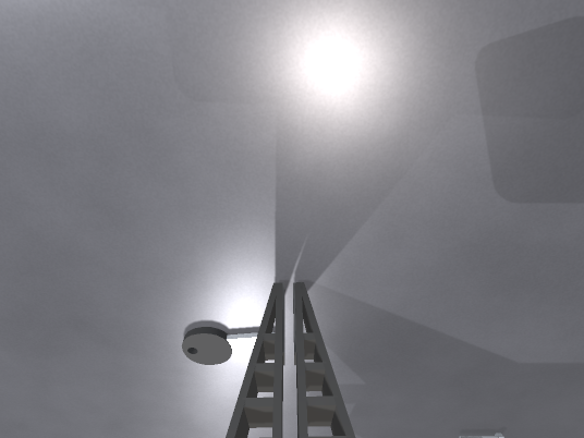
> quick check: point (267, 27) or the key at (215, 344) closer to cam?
point (267, 27)
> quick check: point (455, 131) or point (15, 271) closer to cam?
point (455, 131)
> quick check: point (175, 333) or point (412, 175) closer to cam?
point (412, 175)
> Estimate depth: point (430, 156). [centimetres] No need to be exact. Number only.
10
